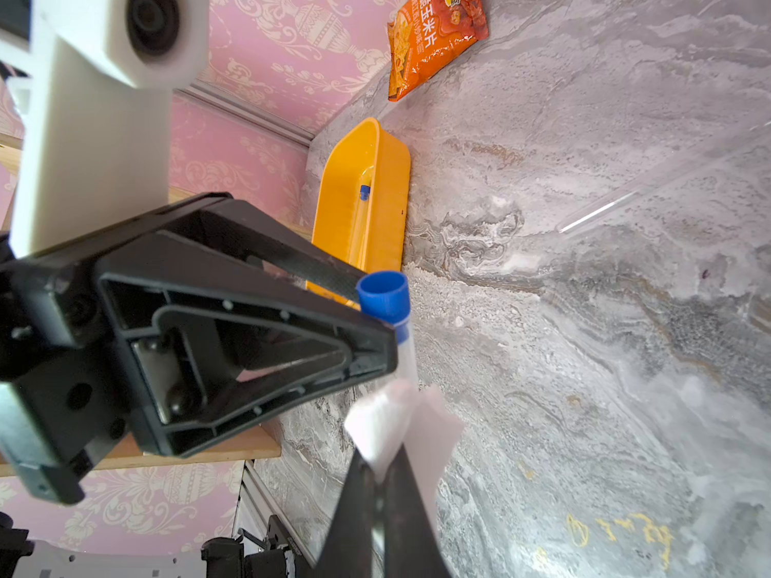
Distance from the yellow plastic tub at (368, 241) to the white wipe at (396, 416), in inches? They're about 12.6 inches apart.
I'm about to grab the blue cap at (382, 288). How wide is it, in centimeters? 1.5 centimeters, roughly.
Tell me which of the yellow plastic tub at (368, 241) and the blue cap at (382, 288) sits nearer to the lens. The blue cap is closest.
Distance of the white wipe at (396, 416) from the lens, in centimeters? About 8.2 centimeters.
